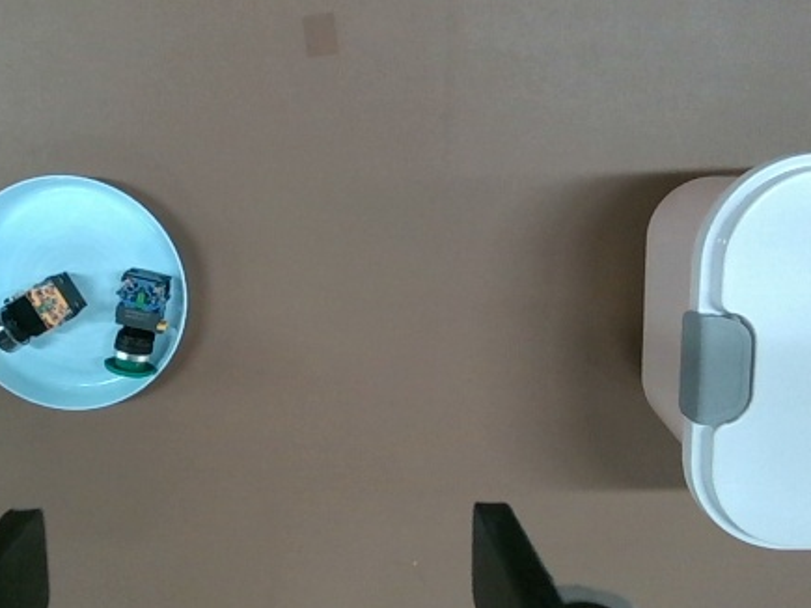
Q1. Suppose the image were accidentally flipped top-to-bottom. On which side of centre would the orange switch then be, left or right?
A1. Left.

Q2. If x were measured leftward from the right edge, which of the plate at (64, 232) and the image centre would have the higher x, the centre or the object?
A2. The object.

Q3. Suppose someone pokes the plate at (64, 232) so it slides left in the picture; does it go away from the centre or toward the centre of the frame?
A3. Away from the centre.

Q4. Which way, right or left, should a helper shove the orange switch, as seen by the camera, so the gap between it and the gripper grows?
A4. Left.

